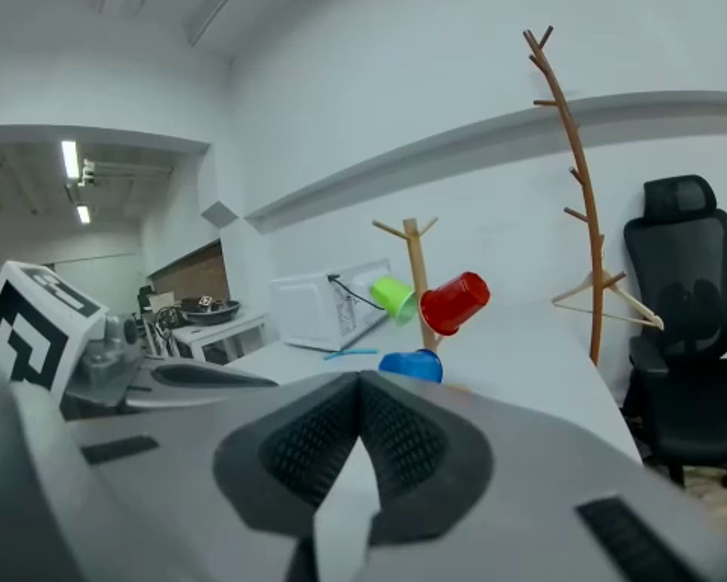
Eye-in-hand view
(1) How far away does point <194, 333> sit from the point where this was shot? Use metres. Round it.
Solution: I'd say 1.18 meters.
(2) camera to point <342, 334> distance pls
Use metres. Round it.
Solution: Close to 0.71 meters.
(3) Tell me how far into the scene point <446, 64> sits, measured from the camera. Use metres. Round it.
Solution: It's about 0.67 meters away.
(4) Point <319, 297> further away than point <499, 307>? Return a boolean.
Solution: False
